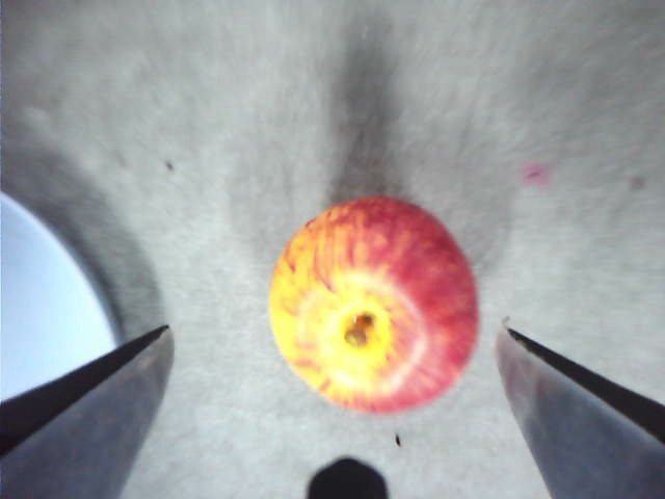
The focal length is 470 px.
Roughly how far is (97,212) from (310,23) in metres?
0.136

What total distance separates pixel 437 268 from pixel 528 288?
0.249 feet

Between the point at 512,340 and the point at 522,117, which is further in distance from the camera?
the point at 522,117

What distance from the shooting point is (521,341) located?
120 mm

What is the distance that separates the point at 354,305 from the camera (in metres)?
0.149

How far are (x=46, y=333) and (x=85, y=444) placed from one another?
19.2cm

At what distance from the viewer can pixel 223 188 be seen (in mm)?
217

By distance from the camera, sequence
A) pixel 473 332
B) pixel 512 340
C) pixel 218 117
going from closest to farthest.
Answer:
pixel 512 340
pixel 473 332
pixel 218 117

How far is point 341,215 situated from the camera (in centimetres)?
15.4

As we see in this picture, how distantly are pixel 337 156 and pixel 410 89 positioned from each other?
41 millimetres

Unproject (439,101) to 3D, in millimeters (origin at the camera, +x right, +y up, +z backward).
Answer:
(40, 60, -193)

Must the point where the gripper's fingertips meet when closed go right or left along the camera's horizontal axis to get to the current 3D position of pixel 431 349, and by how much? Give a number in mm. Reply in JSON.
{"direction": "right", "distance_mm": 28}

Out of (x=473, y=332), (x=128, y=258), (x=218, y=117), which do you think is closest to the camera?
(x=473, y=332)

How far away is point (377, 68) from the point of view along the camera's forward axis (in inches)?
7.70

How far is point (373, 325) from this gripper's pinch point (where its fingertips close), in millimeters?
24

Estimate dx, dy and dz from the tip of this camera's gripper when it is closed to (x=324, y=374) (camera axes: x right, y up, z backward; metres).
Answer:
(-0.005, -0.017, -0.023)

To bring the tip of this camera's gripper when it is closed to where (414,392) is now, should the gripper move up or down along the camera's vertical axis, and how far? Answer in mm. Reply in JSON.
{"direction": "down", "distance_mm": 21}

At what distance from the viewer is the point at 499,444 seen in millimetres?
213

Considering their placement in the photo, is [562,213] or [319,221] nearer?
[319,221]

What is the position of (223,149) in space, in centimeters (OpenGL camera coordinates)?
(-5.3, 4.5, -21.4)

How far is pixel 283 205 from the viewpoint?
21.3 centimetres

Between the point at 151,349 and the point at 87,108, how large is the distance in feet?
0.536

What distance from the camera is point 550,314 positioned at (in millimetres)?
199

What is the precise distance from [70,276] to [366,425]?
0.538 ft

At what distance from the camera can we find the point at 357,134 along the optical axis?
0.201 metres

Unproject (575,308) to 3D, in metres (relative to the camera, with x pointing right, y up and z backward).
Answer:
(0.098, -0.025, -0.197)
